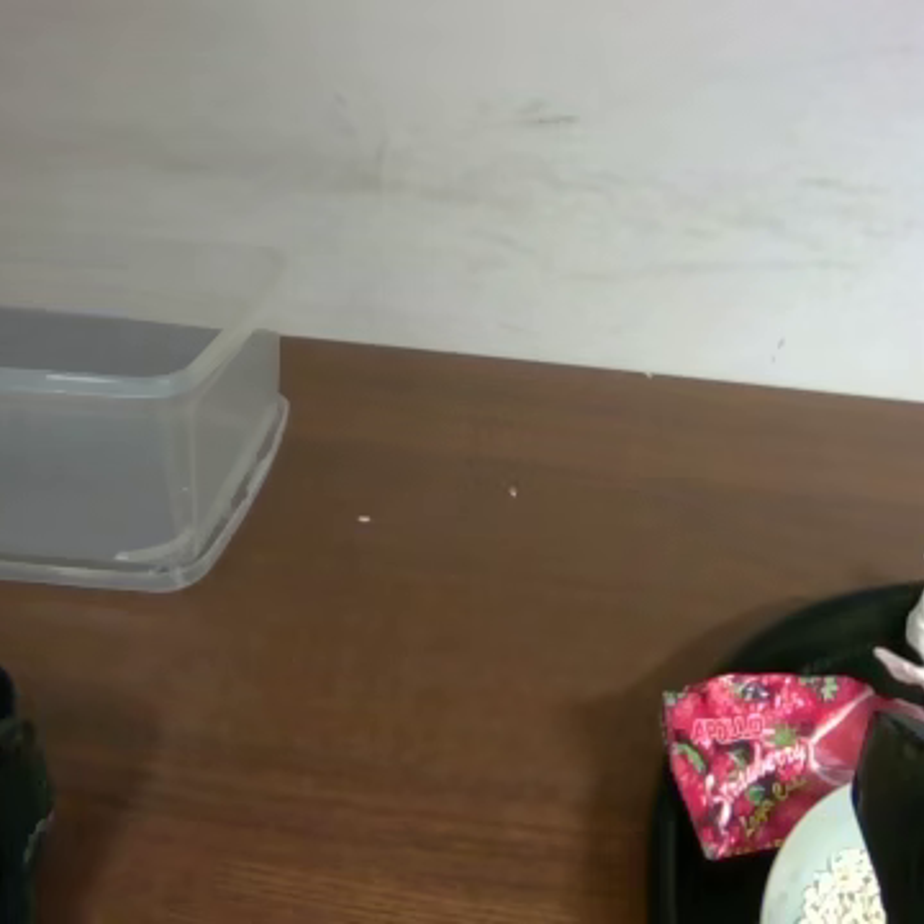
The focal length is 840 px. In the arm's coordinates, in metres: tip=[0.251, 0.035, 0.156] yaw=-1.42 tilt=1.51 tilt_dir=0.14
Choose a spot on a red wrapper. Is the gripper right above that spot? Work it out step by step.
Red wrapper: pixel (768, 730)
Going straight down, the gripper lands: below the image
Offset right in the image ≈ 0.121 m
Offset up in the image ≈ 0.146 m
Image right, in the arm's axes = (cos(yaw), sin(yaw)) = (cos(-1.42), sin(-1.42)) = (0.150, -0.989)
Image up, in the arm's axes = (-sin(yaw), cos(yaw)) = (0.989, 0.150)
Move = offset right * image right + offset up * image up = 0.121 * (0.150, -0.989) + 0.146 * (0.989, 0.150) = (0.163, -0.098) m
Goal = tip + move = (0.251, 0.035) + (0.163, -0.098) = (0.414, -0.063) m
Distance to move = sqrt(0.163^2 + (-0.098)^2) = 0.190 m
Lined up (within 0.02 m)? 0.190 >= 0.02, so no
